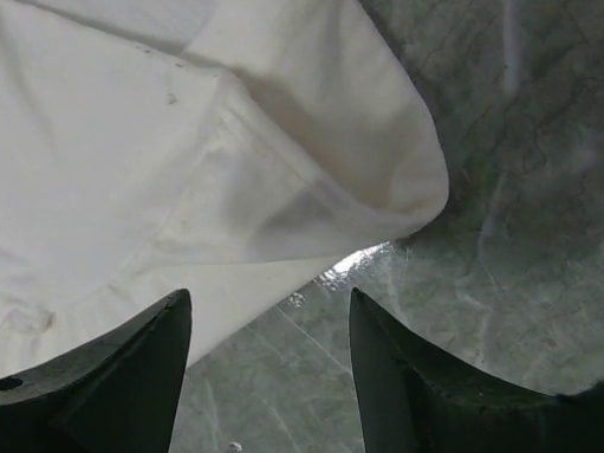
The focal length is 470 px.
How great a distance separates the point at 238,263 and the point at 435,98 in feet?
0.307

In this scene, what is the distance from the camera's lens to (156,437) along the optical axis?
0.107m

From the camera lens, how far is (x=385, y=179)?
0.472 feet

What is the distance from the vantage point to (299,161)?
14.3 cm

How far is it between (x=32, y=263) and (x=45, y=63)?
12.9 centimetres

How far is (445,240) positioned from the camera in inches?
5.99

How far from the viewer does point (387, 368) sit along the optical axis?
0.301 feet

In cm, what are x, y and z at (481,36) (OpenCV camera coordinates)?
(4.5, -4.8, 12.1)

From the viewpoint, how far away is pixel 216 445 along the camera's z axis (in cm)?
28.2

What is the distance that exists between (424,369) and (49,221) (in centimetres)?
21.7

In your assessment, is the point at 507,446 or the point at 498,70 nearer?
the point at 507,446

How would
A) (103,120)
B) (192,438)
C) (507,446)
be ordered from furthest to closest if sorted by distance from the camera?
(192,438)
(103,120)
(507,446)

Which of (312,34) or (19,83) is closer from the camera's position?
(312,34)

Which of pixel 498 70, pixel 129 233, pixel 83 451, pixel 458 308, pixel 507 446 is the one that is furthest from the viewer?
pixel 129 233

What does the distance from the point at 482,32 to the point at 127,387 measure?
0.385 ft

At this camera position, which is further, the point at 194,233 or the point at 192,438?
the point at 192,438

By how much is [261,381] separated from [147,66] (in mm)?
154

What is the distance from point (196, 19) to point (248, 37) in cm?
1.9

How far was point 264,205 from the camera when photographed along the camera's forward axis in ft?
0.516

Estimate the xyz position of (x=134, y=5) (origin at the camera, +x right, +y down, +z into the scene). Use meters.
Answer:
(-0.056, -0.074, 0.155)

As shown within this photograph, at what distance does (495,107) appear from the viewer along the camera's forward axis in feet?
0.417

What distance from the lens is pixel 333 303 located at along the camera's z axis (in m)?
0.185

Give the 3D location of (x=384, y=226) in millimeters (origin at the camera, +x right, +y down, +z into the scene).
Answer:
(25, 0, 142)
